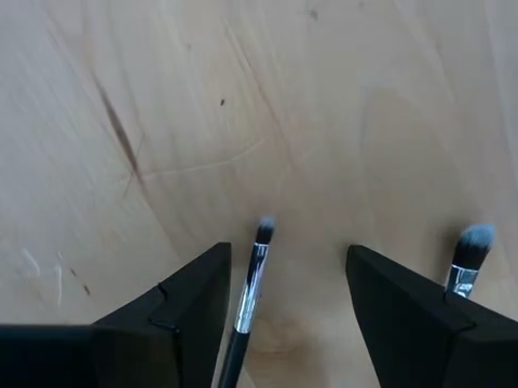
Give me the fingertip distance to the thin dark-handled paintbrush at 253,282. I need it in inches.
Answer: 0.6
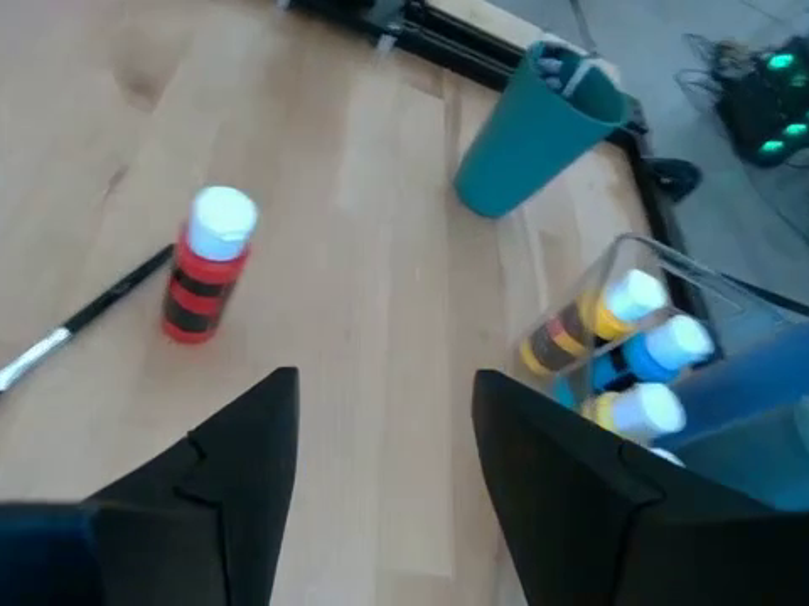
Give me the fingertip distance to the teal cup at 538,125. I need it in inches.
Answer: 13.1
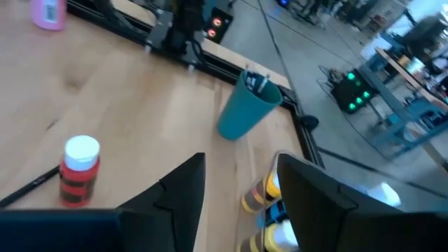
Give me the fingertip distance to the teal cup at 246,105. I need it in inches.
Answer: 11.1
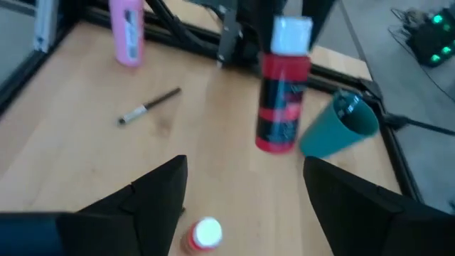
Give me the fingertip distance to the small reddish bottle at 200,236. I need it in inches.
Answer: 6.2
